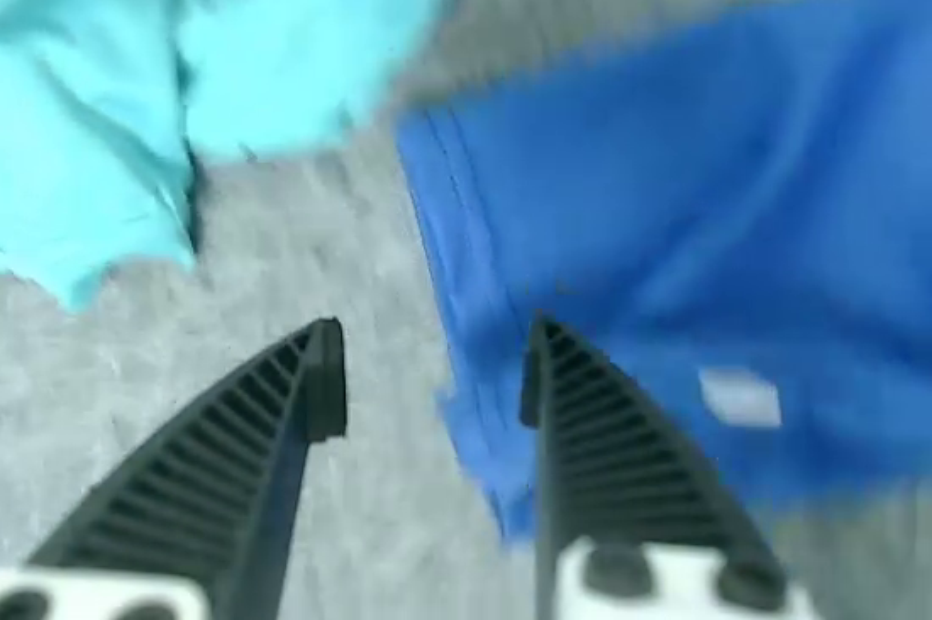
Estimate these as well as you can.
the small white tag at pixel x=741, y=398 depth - 22.1 cm
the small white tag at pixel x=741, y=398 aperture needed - 2.1 cm
